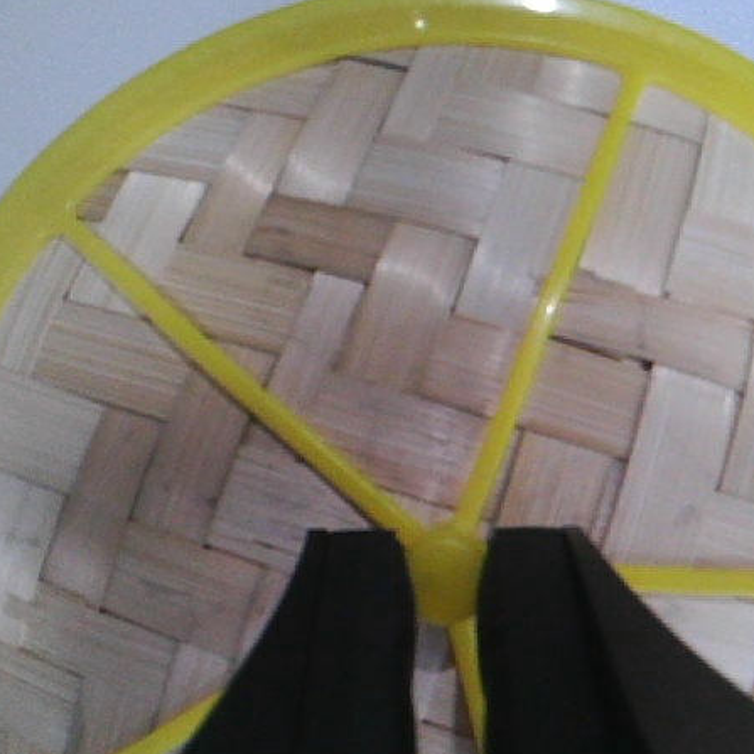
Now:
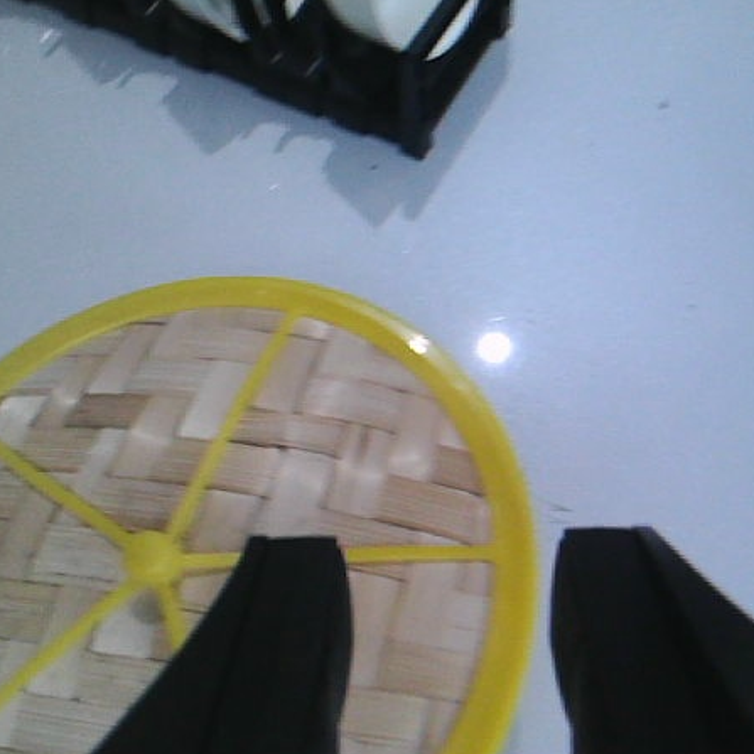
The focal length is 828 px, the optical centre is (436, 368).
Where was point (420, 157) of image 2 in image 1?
out of view
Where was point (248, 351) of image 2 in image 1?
[570, 153]
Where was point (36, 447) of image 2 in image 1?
[196, 287]
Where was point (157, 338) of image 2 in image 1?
[395, 97]
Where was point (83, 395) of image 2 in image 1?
[271, 195]
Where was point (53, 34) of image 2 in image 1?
out of view
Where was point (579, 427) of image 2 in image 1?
out of view
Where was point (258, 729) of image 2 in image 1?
on the gripper
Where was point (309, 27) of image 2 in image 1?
out of view
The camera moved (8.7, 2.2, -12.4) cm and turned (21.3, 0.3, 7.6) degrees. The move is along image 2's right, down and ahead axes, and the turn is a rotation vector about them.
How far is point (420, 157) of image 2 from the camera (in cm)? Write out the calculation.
Match in image 1: out of view, so can't triangulate
Depth by eye ≈ 49.4 cm
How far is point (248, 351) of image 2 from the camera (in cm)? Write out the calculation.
Match in image 1: (570, 153)
Lens distortion: small
With the camera's turn undone = (570, 153) rotated by (-21.3, -0.3, -7.6) degrees = (553, 450)
Parallax in x = 553 - 248 = 305 px
Pixels from centre = 553 - 436 = 117 px
Depth = (focal length × move right - pixels from centre × move ahead) / parallax = (828 × 8.7 - 117 × (-12.4)) / 305 = (7203.6 - (-1450.8)) / 305 = 8654.4 / 305 = 28.4 cm
